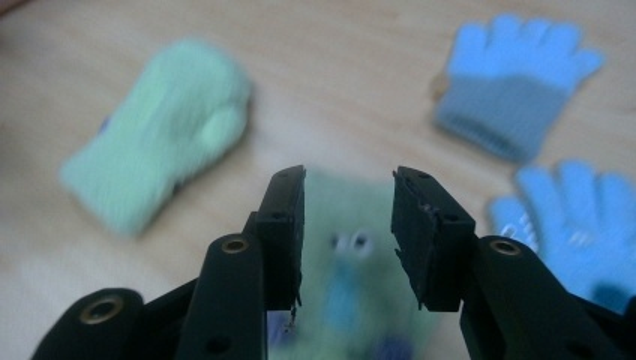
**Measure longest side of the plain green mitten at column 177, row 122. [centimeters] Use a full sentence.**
The span of the plain green mitten at column 177, row 122 along its longest direction is 11 centimetres.

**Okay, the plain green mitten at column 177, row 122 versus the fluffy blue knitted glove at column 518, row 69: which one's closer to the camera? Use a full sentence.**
Checking the plain green mitten at column 177, row 122 against the fluffy blue knitted glove at column 518, row 69, the one with less depth is the plain green mitten.

